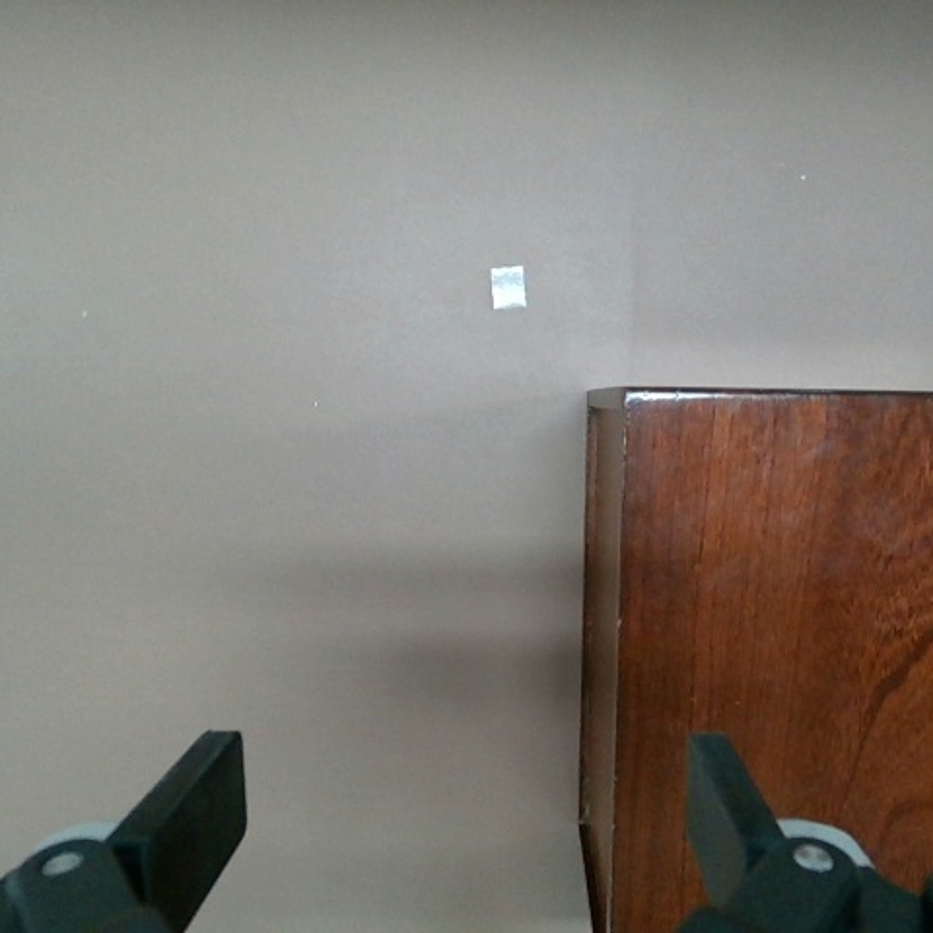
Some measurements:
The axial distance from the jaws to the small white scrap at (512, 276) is 40 cm.
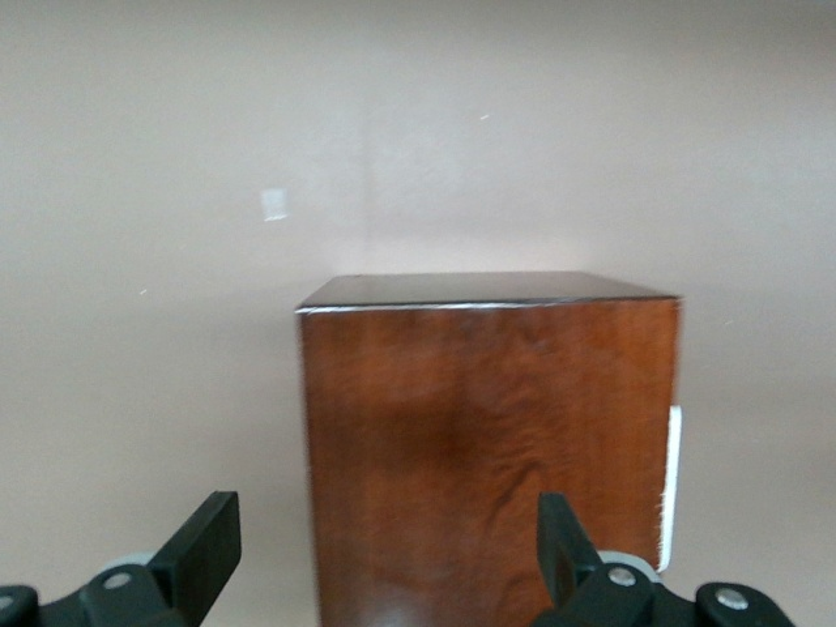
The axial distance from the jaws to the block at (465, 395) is 18 cm.
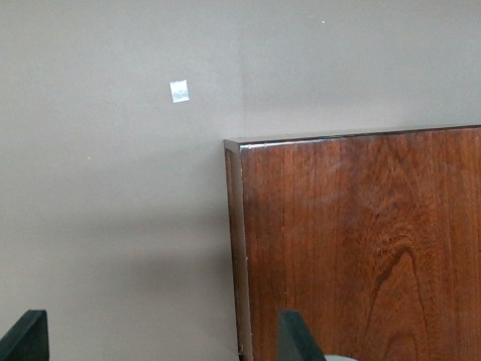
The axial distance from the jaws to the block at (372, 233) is 22 cm.
